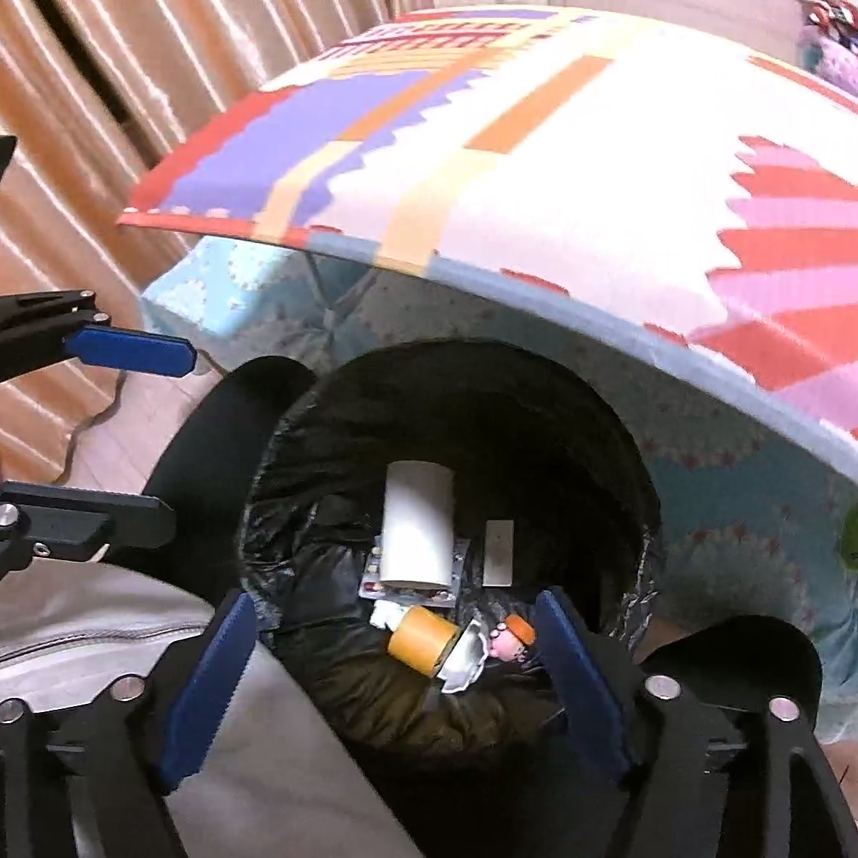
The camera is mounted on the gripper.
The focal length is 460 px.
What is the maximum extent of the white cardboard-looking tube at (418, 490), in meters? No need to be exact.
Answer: Roughly 0.10 m.
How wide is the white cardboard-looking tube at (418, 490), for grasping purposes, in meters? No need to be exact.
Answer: Roughly 0.05 m.
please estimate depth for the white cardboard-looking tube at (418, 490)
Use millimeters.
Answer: Roughly 359 mm.
